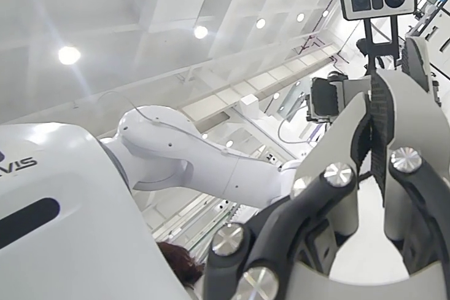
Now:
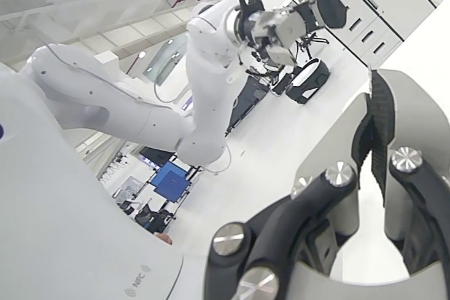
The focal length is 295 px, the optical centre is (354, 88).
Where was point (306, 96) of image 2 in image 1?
hidden
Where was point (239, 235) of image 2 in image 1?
on the gripper
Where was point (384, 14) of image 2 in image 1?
out of view
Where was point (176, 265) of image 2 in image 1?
out of view
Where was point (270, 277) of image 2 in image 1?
on the gripper
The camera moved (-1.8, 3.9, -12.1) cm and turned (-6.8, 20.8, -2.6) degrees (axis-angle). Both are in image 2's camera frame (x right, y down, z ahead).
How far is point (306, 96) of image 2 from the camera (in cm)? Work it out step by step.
Same point in image 1: hidden, so can't triangulate
Depth by eye: about 409.9 cm
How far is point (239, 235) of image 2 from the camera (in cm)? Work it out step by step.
Same point in image 1: it moves with the camera, so can't triangulate
Depth by eye: about 7.0 cm
